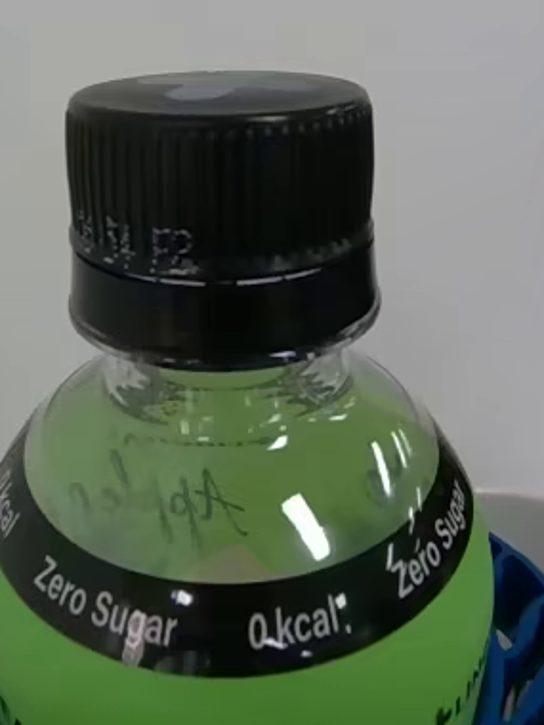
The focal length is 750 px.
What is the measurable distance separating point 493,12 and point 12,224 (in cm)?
25.5

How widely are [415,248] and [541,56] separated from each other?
0.425 ft

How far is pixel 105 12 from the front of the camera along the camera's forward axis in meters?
0.200

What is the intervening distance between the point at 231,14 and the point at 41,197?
88 mm

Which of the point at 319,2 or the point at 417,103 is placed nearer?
the point at 319,2

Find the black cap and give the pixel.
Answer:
(220,201)

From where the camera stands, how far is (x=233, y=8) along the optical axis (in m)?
0.232

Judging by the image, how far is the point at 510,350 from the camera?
47.8cm

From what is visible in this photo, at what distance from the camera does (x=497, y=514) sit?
17.29 inches

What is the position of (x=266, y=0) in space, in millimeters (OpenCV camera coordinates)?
(-2, -122, 240)

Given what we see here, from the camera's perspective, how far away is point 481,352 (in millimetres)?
450

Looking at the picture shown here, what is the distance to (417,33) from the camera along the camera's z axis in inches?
11.96

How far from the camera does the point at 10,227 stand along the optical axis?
20.3cm

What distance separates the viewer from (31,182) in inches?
7.95

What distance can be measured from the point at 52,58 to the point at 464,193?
0.240 meters

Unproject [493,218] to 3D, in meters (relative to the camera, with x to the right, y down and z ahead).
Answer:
(0.120, -0.079, 0.405)
